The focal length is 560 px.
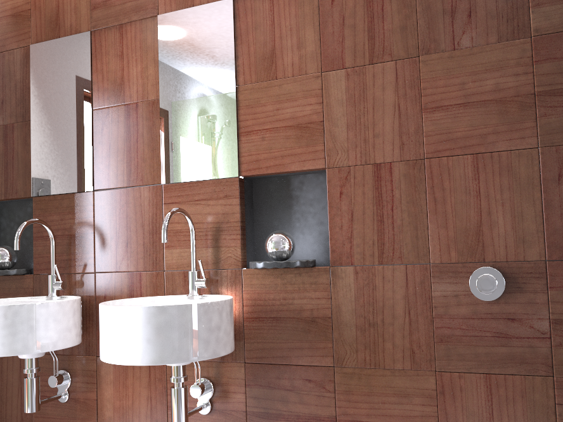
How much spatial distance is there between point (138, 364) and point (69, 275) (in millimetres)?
793

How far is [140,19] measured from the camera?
215 cm

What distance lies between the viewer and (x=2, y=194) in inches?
93.6

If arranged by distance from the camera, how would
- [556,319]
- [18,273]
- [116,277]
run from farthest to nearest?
[18,273] > [116,277] > [556,319]

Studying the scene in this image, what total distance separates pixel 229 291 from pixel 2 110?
1.31 meters

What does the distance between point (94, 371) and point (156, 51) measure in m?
1.23

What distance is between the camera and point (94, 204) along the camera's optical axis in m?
2.19

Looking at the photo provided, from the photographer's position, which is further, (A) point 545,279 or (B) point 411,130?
(B) point 411,130

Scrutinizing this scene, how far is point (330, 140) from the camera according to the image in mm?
1826

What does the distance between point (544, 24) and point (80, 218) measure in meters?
1.74

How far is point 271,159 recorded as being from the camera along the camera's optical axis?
1.91 meters

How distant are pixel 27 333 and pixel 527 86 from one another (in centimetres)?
173

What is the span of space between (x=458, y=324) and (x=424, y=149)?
20.9 inches

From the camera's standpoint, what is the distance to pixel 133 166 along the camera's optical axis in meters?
2.12

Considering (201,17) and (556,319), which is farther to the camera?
(201,17)

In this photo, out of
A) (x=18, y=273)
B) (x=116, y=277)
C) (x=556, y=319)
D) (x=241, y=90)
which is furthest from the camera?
(x=18, y=273)

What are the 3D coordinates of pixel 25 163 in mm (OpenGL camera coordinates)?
(-1058, 195, -2338)

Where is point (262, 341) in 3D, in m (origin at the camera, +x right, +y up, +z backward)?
(-0.06, -0.44, -1.88)

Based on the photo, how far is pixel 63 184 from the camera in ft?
7.37

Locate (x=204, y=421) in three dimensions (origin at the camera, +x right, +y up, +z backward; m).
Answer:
(-0.27, -0.73, -1.95)

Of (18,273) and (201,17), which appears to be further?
(18,273)

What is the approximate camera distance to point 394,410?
66.8 inches

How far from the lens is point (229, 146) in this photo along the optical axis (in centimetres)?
196
